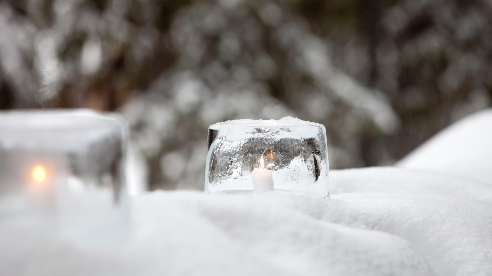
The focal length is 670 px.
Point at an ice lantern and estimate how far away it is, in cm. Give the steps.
Pixel: (267, 157)
Opposite edges: (206, 156), (327, 158)
Size in the image = √((327 − 206)² + (158 − 156)²) = 121 px
Actual size ≈ 21.6 cm
Distance = focal length × actual size / size in the image = 670 × 21.6 / 121 = 119.6 cm
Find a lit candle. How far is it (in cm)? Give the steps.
Pixel: (262, 178)
Opposite edges: (261, 155), (263, 192)
Size in the image = √((263 − 261)² + (192 − 155)²) = 37 px
Actual size ≈ 6.6 cm
Distance = focal length × actual size / size in the image = 670 × 6.6 / 37 = 119.5 cm
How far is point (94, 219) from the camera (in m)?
0.848
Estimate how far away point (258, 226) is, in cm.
93.2
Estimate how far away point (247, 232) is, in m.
0.924
